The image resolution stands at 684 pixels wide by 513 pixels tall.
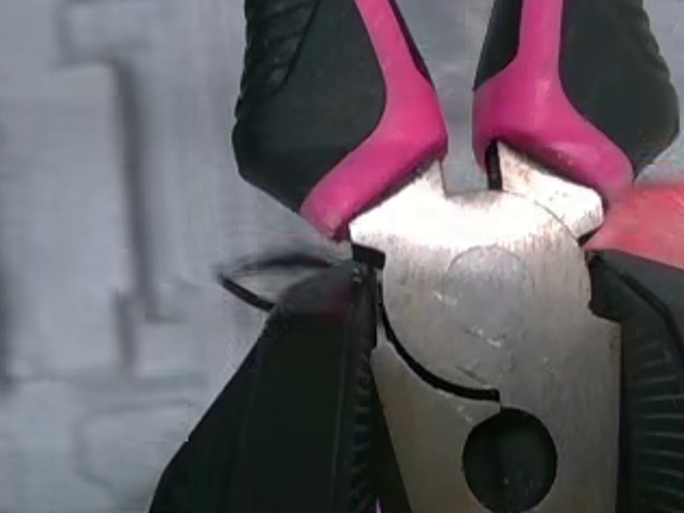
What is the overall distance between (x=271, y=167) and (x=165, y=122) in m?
0.10

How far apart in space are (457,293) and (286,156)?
2.2 centimetres

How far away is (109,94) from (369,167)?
11.5 centimetres

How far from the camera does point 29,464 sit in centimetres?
18.7

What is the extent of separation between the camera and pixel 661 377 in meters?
0.07

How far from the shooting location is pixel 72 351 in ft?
0.61

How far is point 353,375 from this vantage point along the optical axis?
0.231 feet

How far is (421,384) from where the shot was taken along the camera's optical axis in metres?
0.08

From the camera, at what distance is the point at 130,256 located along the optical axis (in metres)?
0.18

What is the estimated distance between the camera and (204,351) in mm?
182

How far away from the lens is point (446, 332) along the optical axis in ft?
0.28

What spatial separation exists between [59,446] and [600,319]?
0.14 meters

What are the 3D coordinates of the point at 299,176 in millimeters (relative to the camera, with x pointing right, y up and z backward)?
(-4, 8, -85)

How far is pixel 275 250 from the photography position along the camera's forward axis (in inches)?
7.04

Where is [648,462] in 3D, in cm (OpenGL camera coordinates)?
(2.8, -1.8, -7.5)

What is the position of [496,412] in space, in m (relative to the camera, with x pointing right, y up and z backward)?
(0.015, -0.015, -0.083)

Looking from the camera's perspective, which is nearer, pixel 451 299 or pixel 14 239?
pixel 451 299

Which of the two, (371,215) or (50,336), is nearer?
(371,215)

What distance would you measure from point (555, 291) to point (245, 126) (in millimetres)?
35

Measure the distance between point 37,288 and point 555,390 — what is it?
0.439ft
